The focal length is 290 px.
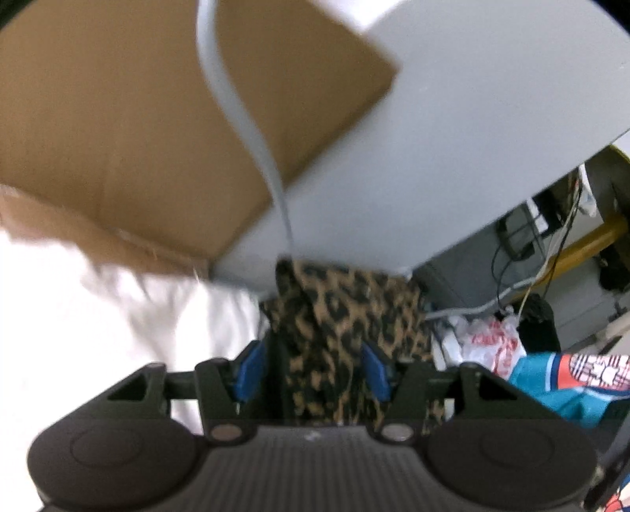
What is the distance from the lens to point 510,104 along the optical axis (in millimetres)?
147

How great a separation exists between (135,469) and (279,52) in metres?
0.159

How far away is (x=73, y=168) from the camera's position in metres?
0.150

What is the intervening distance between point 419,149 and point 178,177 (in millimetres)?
169

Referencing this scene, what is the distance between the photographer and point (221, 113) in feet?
0.449

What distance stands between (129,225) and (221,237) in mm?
82

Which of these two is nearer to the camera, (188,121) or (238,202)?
(188,121)

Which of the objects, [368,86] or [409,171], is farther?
[409,171]

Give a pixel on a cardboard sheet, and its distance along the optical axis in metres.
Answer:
(118,138), 0.139 metres

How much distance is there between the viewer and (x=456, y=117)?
16.1 centimetres

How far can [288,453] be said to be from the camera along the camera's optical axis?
0.173 ft

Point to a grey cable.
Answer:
[236,99]

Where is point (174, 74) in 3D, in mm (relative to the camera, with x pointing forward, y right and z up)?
(112, -72, 106)

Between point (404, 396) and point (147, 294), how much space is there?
0.168 meters

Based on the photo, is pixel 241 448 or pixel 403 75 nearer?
pixel 241 448

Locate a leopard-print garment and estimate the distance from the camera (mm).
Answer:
(343, 311), 204 mm

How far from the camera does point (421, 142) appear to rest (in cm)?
18.0

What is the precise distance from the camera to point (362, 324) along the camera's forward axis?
8.34 inches

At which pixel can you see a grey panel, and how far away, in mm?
[433, 158], 192 mm

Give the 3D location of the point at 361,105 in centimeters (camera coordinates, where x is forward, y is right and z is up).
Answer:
(13.6, 2.7, 9.3)

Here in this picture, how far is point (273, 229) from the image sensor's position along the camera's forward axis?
23.3 cm
